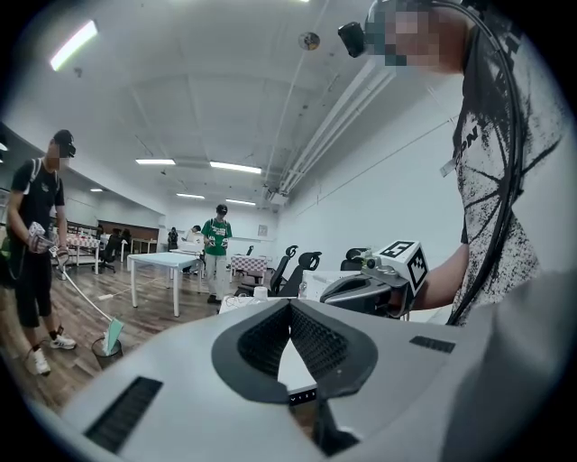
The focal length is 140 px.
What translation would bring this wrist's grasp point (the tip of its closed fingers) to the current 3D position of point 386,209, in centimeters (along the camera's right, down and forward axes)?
(106.9, -30.2, 119.7)

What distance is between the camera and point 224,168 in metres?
4.10

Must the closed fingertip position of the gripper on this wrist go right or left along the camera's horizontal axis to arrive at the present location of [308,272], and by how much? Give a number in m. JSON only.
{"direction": "right", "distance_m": 0.080}

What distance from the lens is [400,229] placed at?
44.10 inches

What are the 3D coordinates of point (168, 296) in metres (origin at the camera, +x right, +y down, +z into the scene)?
(-2.236, 1.193, 1.903)

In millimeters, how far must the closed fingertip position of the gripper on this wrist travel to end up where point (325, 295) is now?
119

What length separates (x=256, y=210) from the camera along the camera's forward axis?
5924 millimetres

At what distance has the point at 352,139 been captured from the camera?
1.88m

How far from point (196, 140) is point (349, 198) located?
13.109 feet

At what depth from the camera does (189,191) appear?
517.7cm

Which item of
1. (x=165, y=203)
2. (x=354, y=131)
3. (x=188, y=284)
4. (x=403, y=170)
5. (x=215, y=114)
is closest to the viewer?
(x=403, y=170)

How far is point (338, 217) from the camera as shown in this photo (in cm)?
217.5

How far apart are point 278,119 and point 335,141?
1285 mm

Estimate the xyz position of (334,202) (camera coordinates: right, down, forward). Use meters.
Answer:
(0.819, -0.526, 2.309)

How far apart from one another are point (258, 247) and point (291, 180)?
357.7cm

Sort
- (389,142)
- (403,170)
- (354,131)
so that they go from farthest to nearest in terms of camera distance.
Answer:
(354,131) → (389,142) → (403,170)

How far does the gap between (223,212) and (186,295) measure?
1.83 meters

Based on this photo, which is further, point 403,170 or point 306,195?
point 306,195

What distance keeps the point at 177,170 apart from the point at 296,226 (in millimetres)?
4828

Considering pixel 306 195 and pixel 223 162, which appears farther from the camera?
pixel 306 195

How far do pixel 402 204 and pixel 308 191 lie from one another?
8.525 ft

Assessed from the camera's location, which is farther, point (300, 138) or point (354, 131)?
point (300, 138)

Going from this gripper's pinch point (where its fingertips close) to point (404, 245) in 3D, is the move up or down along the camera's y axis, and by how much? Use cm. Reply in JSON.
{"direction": "up", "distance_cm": 2.8}

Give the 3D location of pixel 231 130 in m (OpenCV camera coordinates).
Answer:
(-1.356, -2.417, 2.649)

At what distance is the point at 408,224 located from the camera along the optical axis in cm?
104.0

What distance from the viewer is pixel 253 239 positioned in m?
5.88

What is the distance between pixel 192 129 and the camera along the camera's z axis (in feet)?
8.04
